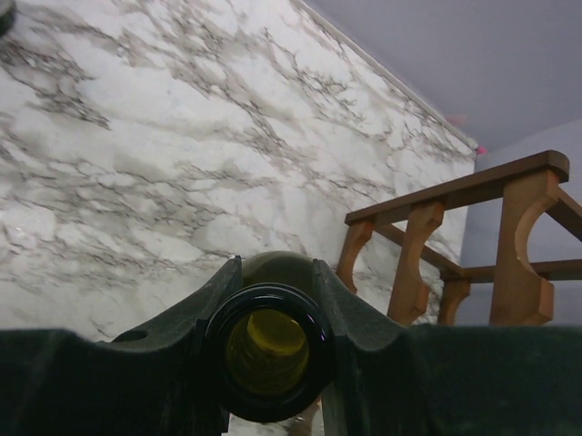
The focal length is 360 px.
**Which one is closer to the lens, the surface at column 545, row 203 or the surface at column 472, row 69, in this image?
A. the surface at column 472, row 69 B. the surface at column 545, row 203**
B

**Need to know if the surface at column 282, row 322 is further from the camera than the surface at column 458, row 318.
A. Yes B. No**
B

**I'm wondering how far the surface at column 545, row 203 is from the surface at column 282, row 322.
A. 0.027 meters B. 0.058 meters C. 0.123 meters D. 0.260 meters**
D

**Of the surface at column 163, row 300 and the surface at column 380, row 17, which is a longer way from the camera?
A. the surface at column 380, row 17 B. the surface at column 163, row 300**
A

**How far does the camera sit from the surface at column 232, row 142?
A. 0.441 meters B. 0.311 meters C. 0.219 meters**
A

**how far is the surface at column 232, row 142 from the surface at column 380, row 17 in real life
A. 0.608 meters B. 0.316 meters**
B

